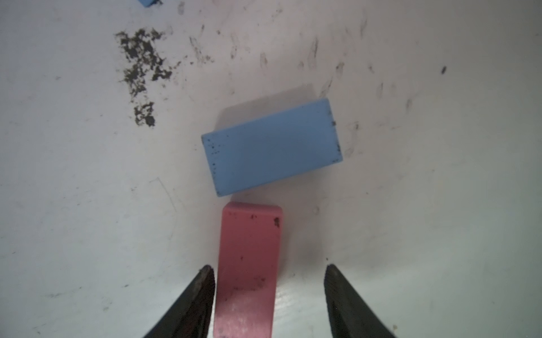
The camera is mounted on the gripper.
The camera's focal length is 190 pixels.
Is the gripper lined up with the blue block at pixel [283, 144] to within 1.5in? no
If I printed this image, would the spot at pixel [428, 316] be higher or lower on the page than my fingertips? The spot at pixel [428, 316] is lower in the image.
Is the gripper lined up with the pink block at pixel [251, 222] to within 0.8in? no
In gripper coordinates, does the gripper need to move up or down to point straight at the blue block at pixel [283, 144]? In the tool frame, the vertical direction toward the blue block at pixel [283, 144] is up.
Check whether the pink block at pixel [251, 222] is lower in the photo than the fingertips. No.
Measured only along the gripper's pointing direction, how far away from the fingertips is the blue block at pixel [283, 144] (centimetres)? Along the tool axis, the blue block at pixel [283, 144] sits beyond the tool tip by 2.0cm.
